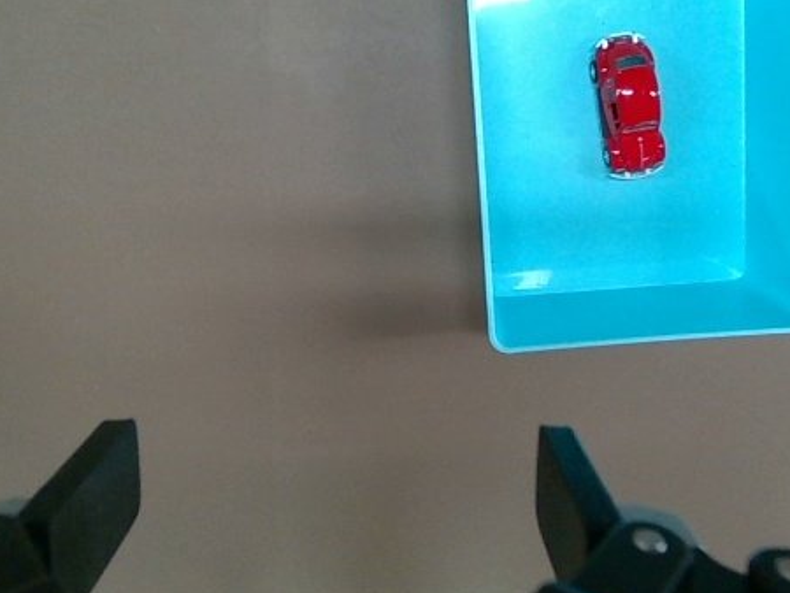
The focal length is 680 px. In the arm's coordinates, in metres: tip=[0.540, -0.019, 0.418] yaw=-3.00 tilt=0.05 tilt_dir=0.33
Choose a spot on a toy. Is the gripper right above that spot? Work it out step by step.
Toy: at (624, 74)
Where the gripper would land: (395, 204)
Offset right in the image ~ 0.177 m
Offset up in the image ~ 0.105 m
Image right, in the arm's axes = (cos(yaw), sin(yaw)) = (cos(-3.00), sin(-3.00)) = (-0.990, -0.141)
Image up, in the arm's axes = (-sin(yaw), cos(yaw)) = (0.141, -0.990)
Move = offset right * image right + offset up * image up = 0.177 * (-0.990, -0.141) + 0.105 * (0.141, -0.990) = (-0.160, -0.129) m
Target = tip + move = (0.540, -0.019) + (-0.160, -0.129) = (0.380, -0.148) m
Length of the move = sqrt((-0.160)**2 + (-0.129)**2) = 0.206 m
Lined up (within 0.02 m)? 0.206 >= 0.02, so no
